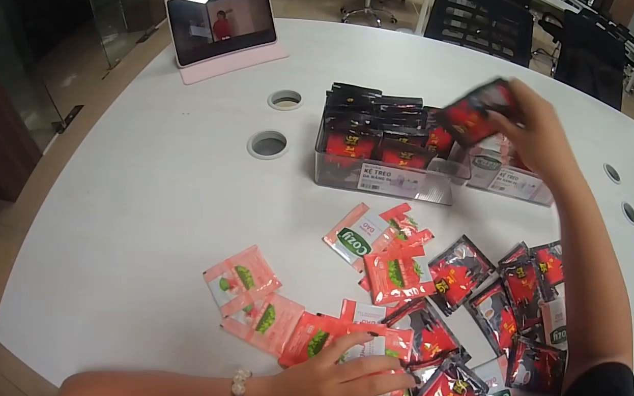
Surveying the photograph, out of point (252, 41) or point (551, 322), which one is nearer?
point (551, 322)

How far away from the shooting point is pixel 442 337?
1.004 feet

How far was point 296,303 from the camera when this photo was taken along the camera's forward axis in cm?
33.5

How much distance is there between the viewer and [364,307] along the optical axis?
0.330 meters

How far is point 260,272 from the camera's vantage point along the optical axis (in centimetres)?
34.9

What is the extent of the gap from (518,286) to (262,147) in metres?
0.424

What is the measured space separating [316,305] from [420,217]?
7.26 inches

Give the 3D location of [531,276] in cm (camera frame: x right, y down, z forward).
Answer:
(29.0, 10.3, 34.0)

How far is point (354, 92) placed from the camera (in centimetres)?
41.1

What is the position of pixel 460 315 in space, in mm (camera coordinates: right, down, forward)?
(170, 139, 325)

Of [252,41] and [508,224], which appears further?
[252,41]

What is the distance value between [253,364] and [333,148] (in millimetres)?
269

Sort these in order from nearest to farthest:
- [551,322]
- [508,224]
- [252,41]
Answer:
[551,322] → [508,224] → [252,41]

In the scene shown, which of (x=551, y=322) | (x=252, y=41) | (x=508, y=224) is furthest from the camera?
(x=252, y=41)

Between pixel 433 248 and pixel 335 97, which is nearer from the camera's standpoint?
pixel 433 248

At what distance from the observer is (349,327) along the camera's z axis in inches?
12.14

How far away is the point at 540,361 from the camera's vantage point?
27.2 centimetres

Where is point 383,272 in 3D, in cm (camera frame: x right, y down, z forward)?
(7.6, 8.6, 35.0)

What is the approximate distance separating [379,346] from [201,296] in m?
0.206

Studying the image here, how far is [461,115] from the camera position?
0.320 m

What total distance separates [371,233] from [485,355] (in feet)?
0.690

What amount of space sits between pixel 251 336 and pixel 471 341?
25.2cm

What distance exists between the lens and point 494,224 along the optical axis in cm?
40.3
